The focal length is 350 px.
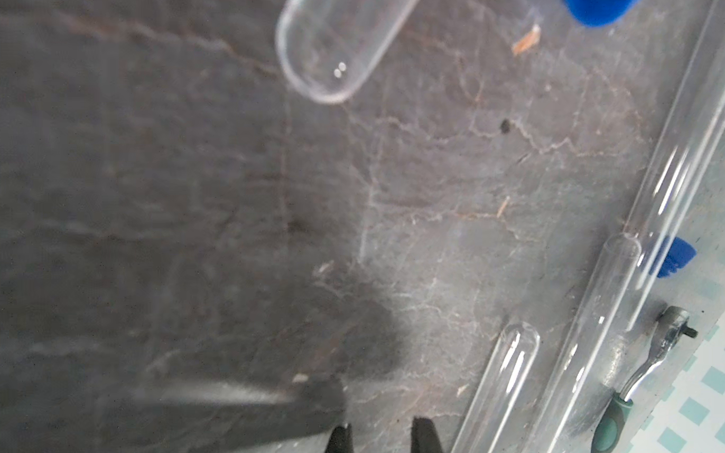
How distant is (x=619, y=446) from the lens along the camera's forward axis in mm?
488

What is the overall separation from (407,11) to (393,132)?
1.9cm

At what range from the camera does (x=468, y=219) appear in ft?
0.31

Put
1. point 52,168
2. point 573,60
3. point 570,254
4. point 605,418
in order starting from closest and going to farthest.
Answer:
point 52,168 < point 573,60 < point 570,254 < point 605,418

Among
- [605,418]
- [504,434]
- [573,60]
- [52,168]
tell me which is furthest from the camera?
[605,418]

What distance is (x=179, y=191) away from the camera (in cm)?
5.3

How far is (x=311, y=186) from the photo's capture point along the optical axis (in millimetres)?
65

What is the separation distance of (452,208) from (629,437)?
655mm

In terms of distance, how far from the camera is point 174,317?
0.06 meters

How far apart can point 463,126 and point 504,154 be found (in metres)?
0.02

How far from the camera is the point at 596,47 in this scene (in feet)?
0.31

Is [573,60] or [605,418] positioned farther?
[605,418]

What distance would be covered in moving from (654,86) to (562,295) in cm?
7.9

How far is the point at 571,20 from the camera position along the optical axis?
0.09 m

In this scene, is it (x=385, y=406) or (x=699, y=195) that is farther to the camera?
(x=699, y=195)

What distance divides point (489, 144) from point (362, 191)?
0.04m

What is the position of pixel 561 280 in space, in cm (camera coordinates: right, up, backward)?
(8.2, -2.1, -14.2)

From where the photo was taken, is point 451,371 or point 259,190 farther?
point 451,371

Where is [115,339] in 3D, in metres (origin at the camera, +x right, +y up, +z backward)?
(-0.039, -0.017, -0.056)

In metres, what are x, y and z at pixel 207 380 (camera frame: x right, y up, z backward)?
(-0.030, -0.028, -0.068)

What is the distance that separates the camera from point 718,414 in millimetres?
524

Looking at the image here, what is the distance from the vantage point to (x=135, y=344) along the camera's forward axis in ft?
0.19
